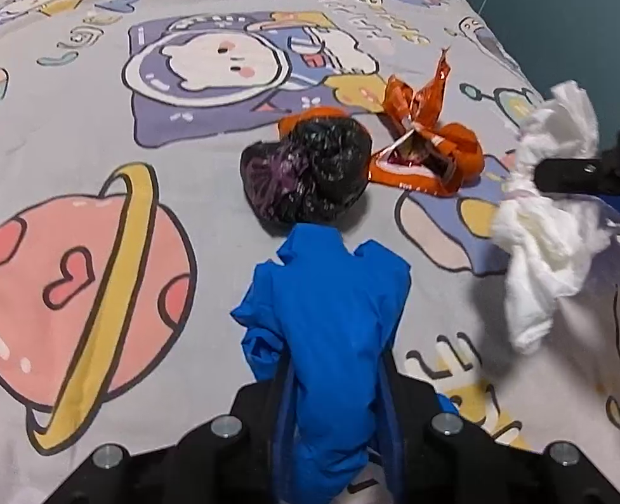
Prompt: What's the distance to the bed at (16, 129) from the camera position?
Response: It's about 25.5 centimeters away.

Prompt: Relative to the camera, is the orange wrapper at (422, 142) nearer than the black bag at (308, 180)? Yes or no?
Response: No

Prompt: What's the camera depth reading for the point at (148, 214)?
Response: Close to 22.8 centimeters.

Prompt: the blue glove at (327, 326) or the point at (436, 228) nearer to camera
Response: The blue glove at (327, 326) is closer.

